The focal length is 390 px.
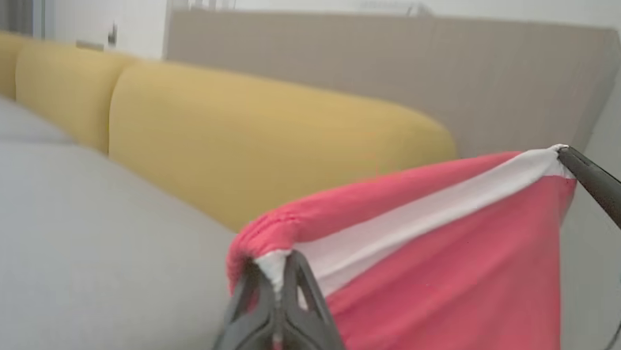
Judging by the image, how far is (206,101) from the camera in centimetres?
103.7

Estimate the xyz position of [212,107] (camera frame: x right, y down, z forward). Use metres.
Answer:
(-0.253, -0.173, 1.013)

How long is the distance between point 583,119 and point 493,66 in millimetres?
204

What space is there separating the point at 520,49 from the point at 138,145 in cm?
107.0

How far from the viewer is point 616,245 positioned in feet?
3.123

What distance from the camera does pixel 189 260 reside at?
26.00 inches

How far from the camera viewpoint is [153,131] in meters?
1.188

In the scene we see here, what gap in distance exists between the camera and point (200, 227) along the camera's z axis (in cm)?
83.8

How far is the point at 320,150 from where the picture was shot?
31.00 inches

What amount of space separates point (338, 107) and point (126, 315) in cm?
56.3

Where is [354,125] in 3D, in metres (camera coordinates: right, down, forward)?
(0.083, -0.092, 0.770)

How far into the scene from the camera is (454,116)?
3.079 feet

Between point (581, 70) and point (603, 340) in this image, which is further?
point (603, 340)

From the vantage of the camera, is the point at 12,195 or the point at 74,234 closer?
the point at 74,234

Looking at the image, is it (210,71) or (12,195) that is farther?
(210,71)

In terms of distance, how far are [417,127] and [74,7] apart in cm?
239.7

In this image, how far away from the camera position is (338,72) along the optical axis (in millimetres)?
1148
